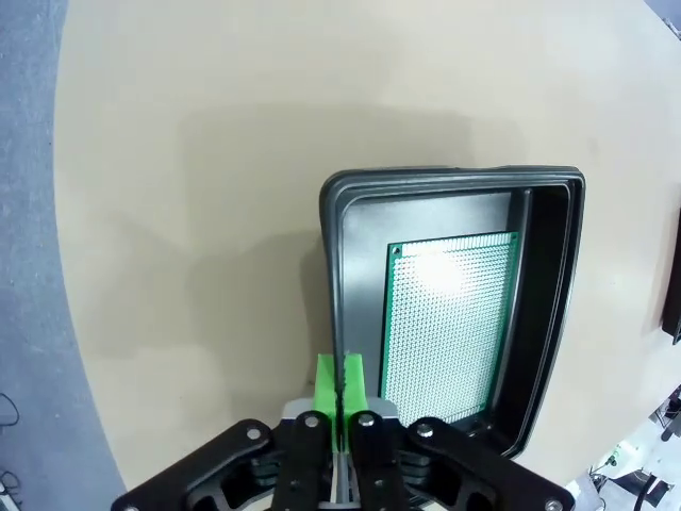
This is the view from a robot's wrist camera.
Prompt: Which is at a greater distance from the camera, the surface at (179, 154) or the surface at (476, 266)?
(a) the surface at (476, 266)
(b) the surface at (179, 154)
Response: a

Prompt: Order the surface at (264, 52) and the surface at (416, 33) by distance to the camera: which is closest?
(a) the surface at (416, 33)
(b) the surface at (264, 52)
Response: b

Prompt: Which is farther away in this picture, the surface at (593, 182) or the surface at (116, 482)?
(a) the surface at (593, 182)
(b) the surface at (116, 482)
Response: b

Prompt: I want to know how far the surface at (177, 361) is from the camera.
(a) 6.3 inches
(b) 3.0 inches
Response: a

